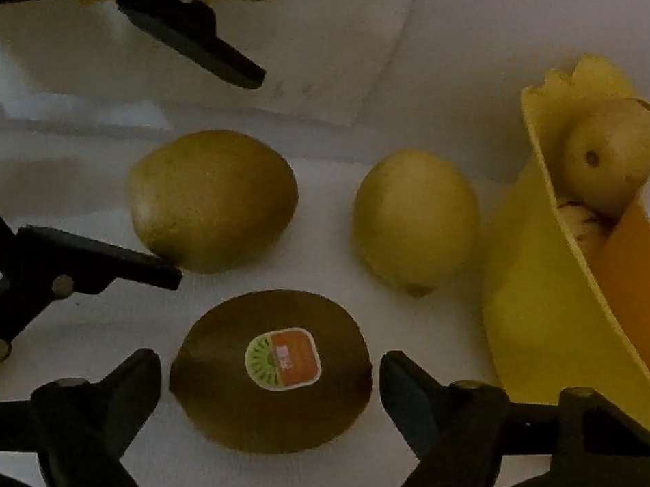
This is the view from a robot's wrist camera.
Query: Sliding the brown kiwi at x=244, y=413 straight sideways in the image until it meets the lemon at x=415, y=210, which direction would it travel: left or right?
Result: right
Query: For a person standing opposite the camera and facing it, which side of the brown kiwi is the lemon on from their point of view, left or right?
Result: left
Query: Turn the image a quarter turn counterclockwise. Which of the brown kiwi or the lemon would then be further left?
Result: the lemon
